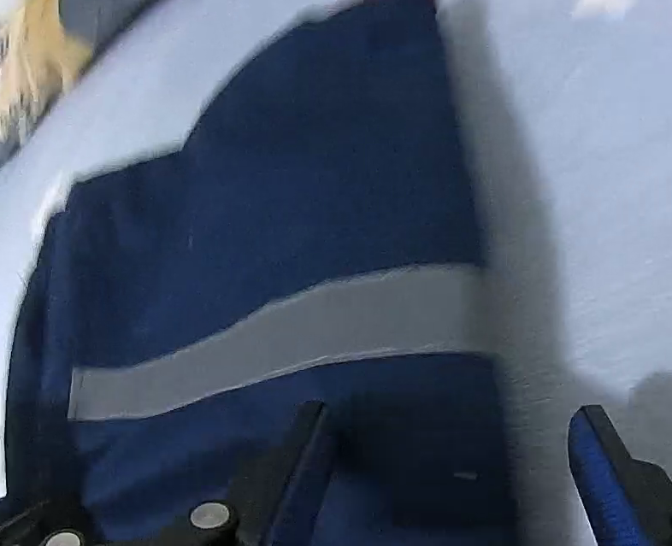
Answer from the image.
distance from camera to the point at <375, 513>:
11.8 cm
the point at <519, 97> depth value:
19.4 cm
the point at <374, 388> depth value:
12.9 cm
